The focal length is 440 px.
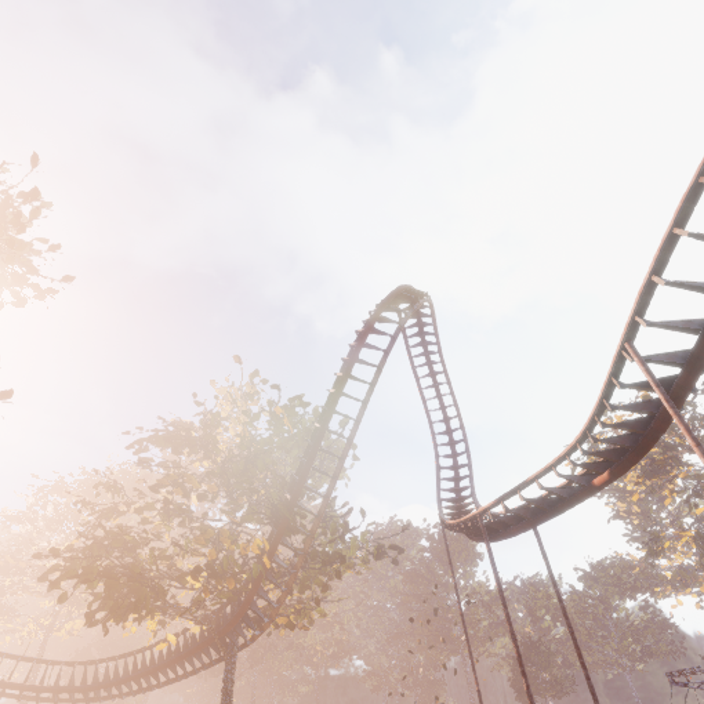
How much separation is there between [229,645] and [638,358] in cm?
2270

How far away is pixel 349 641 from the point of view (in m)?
80.6

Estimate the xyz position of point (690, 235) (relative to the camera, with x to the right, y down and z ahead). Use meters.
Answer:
(6.39, -2.20, 7.95)

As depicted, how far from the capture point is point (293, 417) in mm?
27684

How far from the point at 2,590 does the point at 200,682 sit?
53906 millimetres

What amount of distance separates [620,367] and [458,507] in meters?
18.5

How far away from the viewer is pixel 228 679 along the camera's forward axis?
21483 millimetres

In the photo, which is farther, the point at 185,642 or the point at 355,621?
the point at 355,621

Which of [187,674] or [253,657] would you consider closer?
[187,674]

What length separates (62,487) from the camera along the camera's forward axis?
1954 inches

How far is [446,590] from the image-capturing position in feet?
226

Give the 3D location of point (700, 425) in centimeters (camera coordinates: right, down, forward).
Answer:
(2920, 615, 3601)

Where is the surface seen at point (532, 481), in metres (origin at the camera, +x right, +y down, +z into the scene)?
(6.03, 4.28, 14.66)

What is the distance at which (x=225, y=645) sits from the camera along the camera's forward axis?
75.5 ft

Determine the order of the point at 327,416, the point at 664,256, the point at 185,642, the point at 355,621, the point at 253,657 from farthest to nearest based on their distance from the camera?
the point at 355,621
the point at 253,657
the point at 185,642
the point at 327,416
the point at 664,256

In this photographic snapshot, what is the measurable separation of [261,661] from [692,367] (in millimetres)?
64459

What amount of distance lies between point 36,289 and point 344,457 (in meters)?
13.8

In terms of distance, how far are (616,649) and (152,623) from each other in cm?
6380

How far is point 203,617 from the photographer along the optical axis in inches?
978

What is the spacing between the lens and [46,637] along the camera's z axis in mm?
45699

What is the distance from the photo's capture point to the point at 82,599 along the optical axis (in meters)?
45.8

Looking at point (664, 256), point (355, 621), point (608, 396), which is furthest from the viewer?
point (355, 621)

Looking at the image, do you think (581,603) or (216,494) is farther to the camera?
(581,603)
